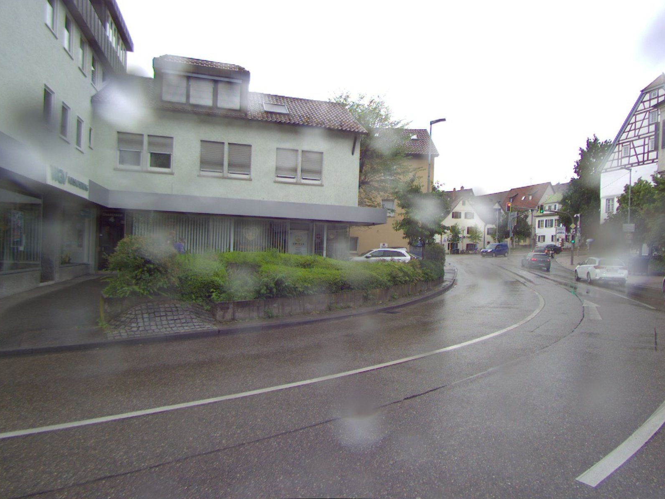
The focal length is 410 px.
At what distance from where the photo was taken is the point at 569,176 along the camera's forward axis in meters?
71.8

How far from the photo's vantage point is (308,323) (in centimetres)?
1053

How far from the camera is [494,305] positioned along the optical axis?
1207 cm

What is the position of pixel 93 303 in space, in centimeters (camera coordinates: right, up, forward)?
(-568, -123, 968)

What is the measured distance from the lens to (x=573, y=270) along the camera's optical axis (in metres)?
25.7

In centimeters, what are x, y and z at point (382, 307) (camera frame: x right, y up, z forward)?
(149, -164, 1210)

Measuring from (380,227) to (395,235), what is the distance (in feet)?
4.35

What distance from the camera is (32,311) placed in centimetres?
856

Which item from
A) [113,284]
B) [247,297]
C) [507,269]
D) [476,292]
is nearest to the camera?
[113,284]

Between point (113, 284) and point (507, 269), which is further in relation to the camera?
point (507, 269)

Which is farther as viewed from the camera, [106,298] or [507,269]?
[507,269]

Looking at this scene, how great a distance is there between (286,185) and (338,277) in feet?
26.9

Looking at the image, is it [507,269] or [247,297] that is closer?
[247,297]

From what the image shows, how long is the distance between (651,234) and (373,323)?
28.7 metres

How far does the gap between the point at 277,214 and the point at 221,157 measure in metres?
3.37

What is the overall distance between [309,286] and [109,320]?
4.72 m

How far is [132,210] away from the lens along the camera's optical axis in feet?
56.6

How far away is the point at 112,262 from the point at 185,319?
6.50 ft

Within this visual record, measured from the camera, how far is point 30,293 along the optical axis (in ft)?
33.3

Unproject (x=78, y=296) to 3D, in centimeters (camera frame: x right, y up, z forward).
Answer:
(-640, -115, 1027)

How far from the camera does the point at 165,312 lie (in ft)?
26.7

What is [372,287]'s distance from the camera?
1269cm

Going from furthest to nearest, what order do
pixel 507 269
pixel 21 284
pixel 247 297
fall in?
pixel 507 269
pixel 21 284
pixel 247 297
